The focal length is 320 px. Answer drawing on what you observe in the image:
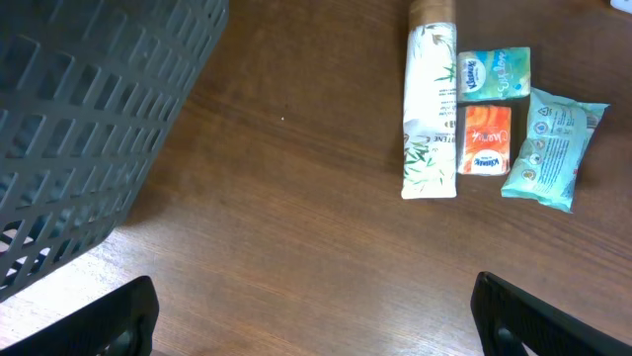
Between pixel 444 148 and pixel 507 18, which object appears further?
pixel 507 18

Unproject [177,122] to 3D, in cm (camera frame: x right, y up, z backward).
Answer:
(-16.7, 6.7, -37.9)

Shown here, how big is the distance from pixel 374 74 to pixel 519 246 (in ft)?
0.884

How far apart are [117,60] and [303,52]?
0.695 ft

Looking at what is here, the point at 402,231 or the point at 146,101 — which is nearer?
the point at 146,101

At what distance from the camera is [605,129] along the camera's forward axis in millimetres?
373

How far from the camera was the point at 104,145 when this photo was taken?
0.249m

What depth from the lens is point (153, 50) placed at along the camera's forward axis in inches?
9.67

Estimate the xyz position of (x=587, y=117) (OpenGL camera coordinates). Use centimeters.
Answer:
(28.3, 6.5, -33.4)

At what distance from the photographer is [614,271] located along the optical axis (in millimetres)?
383

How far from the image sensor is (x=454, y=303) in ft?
1.273

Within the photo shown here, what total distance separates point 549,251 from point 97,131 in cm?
48.0

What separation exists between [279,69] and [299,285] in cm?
25.8

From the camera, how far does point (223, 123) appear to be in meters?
0.379

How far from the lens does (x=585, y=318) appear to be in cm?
38.6

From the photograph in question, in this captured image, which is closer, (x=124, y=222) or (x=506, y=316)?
(x=506, y=316)

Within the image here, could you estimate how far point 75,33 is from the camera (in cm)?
16.8

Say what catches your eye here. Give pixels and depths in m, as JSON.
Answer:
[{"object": "dark grey slatted plastic basket", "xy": [89, 129], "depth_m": 0.223}]
